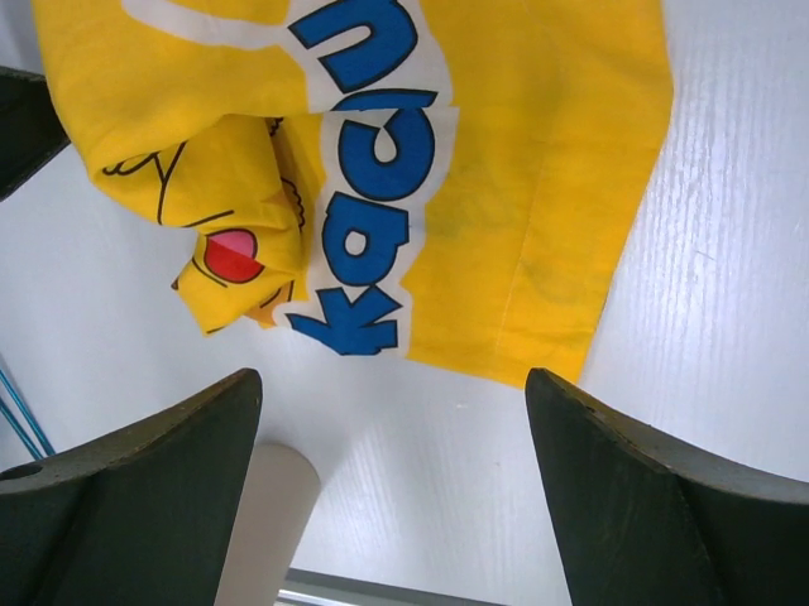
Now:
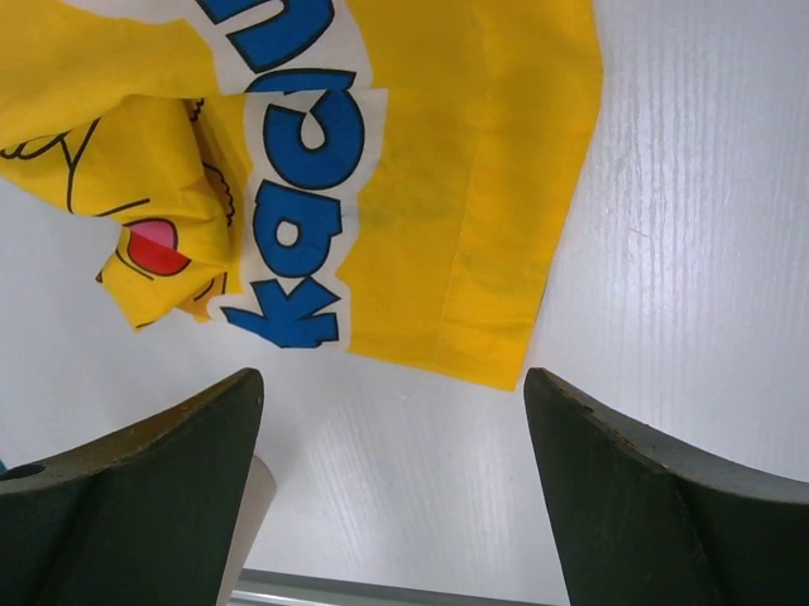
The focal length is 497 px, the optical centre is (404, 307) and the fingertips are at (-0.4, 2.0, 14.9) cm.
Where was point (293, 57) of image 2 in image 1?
[380, 78]
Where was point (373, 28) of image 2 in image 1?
[454, 49]
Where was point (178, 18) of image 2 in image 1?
[272, 44]
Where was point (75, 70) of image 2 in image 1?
[179, 92]
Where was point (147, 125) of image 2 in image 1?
[232, 142]
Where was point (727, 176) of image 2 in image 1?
[800, 204]
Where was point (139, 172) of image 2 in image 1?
[225, 185]
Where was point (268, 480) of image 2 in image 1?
[313, 481]
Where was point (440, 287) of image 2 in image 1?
[501, 296]
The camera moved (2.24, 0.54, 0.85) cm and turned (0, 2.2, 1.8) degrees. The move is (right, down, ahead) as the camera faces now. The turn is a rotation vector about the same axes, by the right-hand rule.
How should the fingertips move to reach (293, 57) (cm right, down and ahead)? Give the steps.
Match in image 1: (380, 78)
Lens distortion: small
With the camera's turn undone = (380, 78) rotated by (0, -2.2, -1.8) degrees = (354, 79)
Shift in x = 354 - 293 = 61 px
Pixels from centre = 354 - 404 = -50 px
Depth = (focal length × move right - pixels from centre × move ahead) / shift = (497 × 2.24 - (-50) × 0.85) / 61 = (1113.28 - (-42.5)) / 61 = 1155.78 / 61 = 18.9 cm
Right of the camera = (x - centre x) × depth / focal length = (293 - 404) × 18.9 / 497 = -4.2 cm
Down from the camera = (y - centre y) × depth / focal length = (57 - 307) × 18.9 / 497 = -9.5 cm
From the fingertips = (right, down, depth) - fingertips = (-4.2, -9.5, 18.9) - (-0.4, 2.0, 14.9) = (-3.8, -11.5, 4.0) cm
Between the fingers? no
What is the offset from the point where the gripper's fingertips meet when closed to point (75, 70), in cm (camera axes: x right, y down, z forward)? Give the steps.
Match in image 1: (179, 92)
Lens distortion: small
With the camera's turn undone = (179, 92) rotated by (0, -2.2, -1.8) degrees = (149, 96)
Shift in x = 149 - 75 = 74 px
Pixels from centre = 149 - 404 = -255 px
Depth = (focal length × move right - pixels from centre × move ahead) / shift = (497 × 2.24 - (-255) × 0.85) / 74 = (1113.28 - (-216.75)) / 74 = 1330.03 / 74 = 18.0 cm
Right of the camera ≈ -12.1 cm
Down from the camera ≈ -8.7 cm
From the fingertips = (right, down, depth) - fingertips = (-12.1, -8.7, 18.0) - (-0.4, 2.0, 14.9) = (-11.7, -10.7, 3.1) cm
Between the fingers? no
